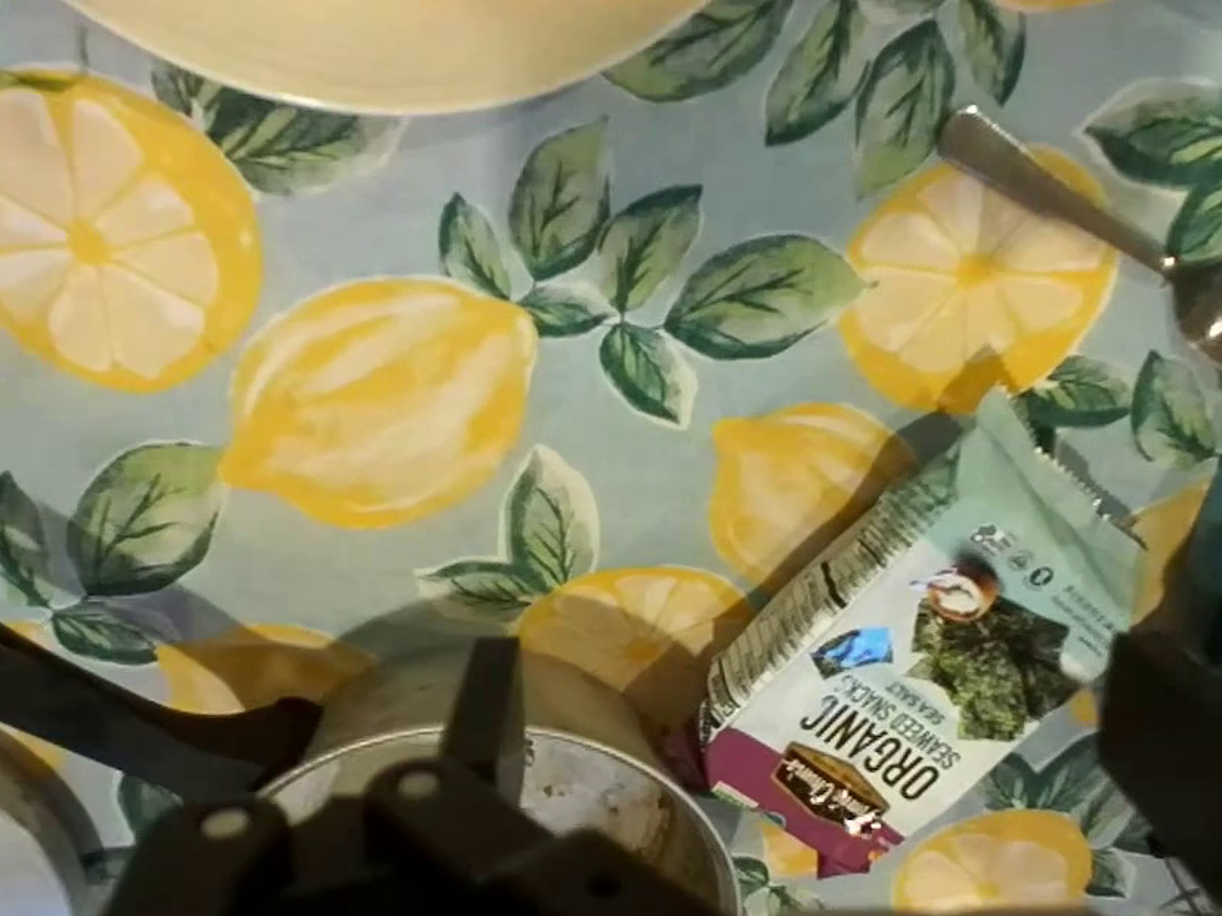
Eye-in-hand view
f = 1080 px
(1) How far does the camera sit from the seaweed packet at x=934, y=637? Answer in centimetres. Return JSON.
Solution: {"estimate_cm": 30.8}
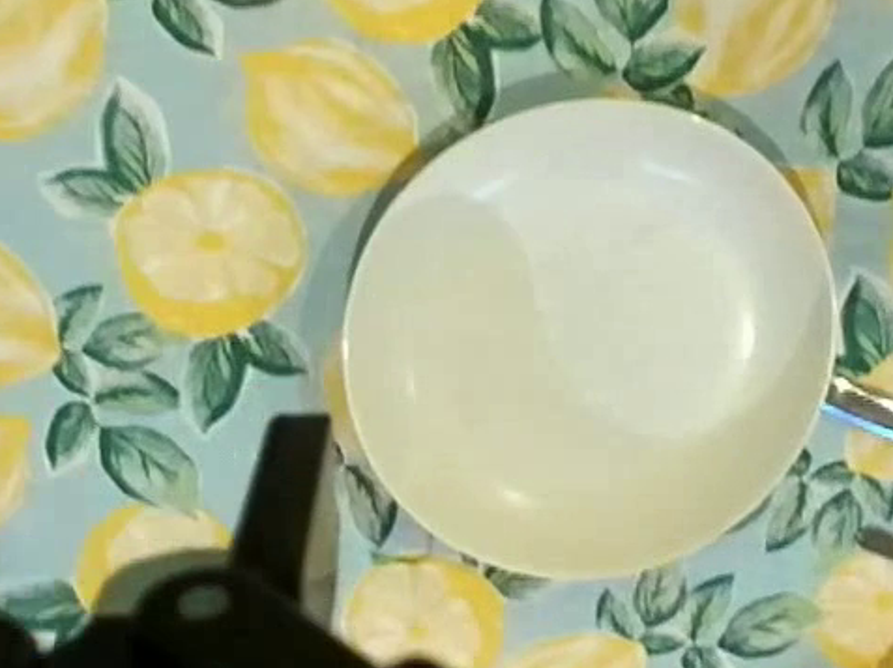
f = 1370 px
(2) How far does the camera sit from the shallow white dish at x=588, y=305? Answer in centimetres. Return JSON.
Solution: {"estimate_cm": 60.8}
